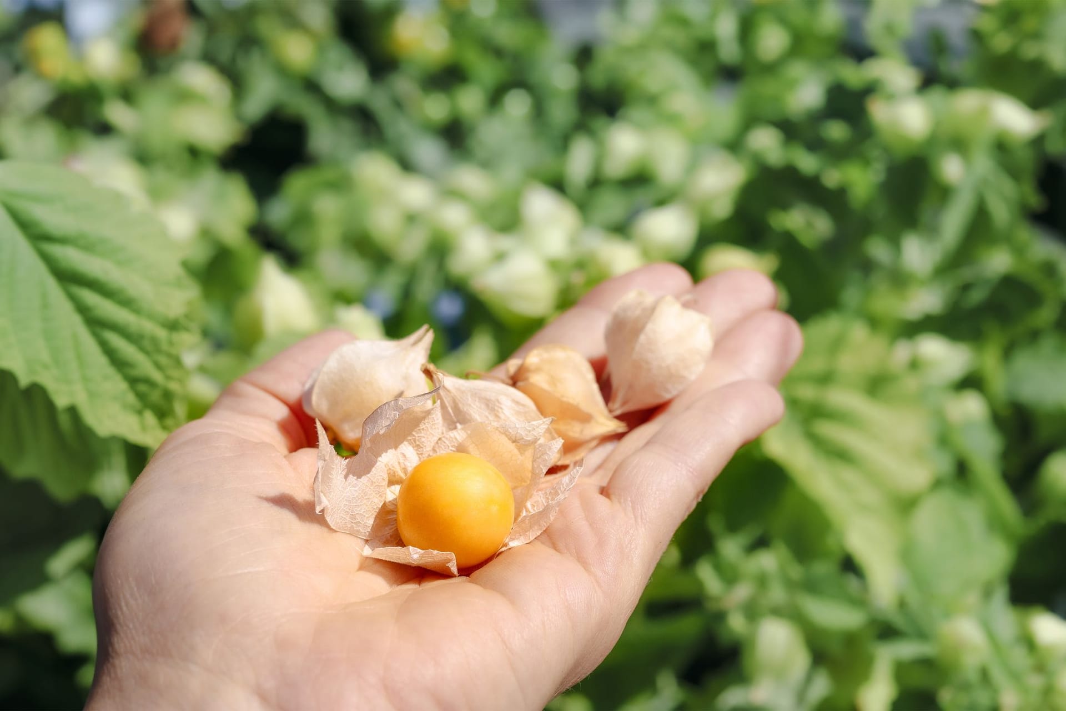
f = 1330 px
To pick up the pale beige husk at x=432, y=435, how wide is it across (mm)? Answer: Around 41 mm.
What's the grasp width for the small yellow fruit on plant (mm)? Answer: Around 18 mm.
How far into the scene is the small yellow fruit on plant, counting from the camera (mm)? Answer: Around 207 mm.
